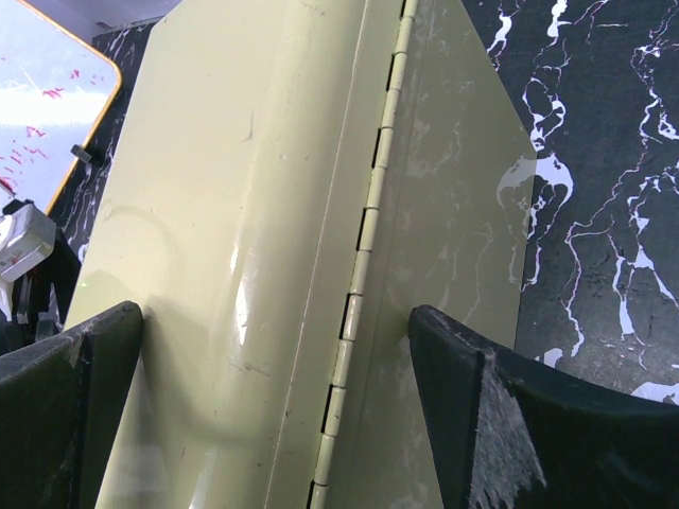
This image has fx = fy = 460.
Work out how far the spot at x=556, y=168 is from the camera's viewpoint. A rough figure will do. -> approx. 0.28 metres
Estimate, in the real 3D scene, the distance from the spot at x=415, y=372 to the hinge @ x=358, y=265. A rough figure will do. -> approx. 0.04 metres
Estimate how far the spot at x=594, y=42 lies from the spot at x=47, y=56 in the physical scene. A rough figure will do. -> approx. 0.62 metres
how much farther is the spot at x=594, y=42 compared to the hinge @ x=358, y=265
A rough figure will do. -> approx. 0.16 metres
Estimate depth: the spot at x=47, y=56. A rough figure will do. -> approx. 0.57 metres
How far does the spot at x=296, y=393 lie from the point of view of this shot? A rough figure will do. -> approx. 0.11 metres
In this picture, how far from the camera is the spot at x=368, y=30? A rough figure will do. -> approx. 0.13 metres
